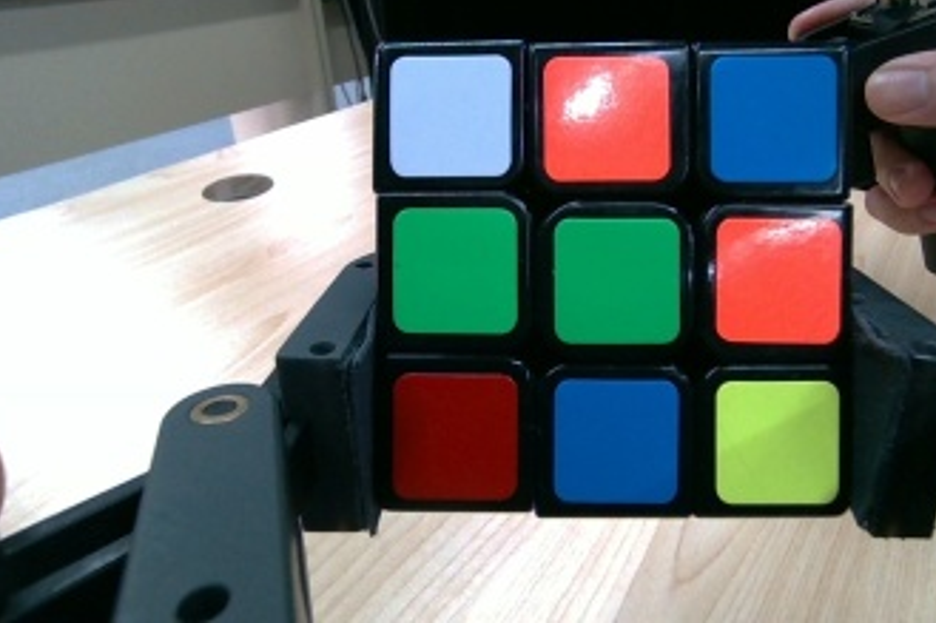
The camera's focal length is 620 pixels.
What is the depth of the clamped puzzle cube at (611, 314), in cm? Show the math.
Real size: about 5.8 cm
Opposite edges: (611, 44), (611, 513)
Apparent size = 513 - 44 = 469 px
Depth = focal length * real size / apparent size = 620 * 5.8 / 469 = 7.7 cm
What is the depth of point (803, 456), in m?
0.07
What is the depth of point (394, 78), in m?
0.07
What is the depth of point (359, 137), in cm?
53.5
